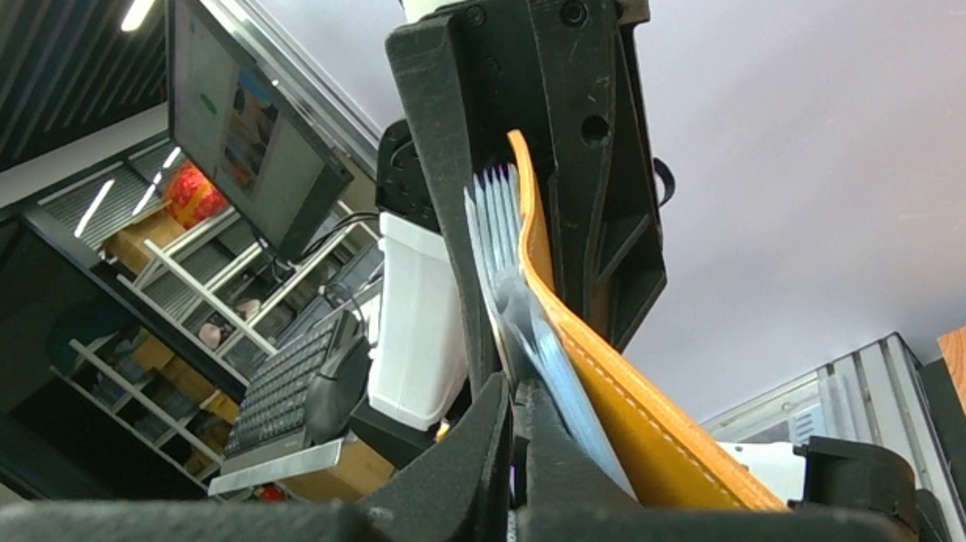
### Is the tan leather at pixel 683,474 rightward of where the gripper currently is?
Yes

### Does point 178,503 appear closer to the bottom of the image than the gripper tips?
Yes

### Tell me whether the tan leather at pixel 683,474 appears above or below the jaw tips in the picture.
Below

